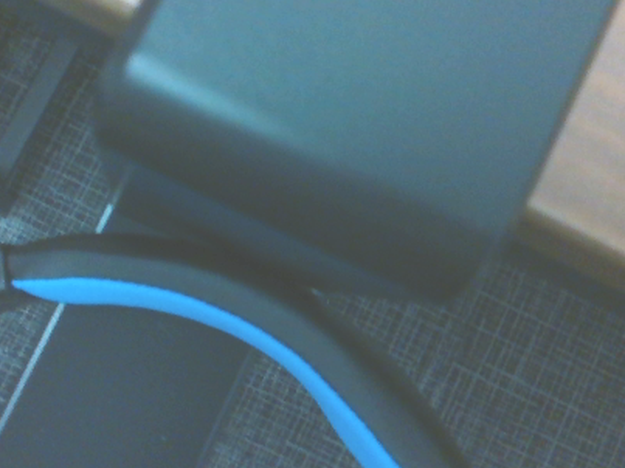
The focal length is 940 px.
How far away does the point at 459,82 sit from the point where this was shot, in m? 0.070 m.
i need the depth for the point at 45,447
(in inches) 5.8 in.
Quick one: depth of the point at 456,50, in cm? 7.0 cm.
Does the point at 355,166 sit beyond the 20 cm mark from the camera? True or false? False.
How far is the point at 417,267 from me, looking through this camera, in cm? 7.2 cm.
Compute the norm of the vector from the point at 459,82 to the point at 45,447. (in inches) 4.1 in.
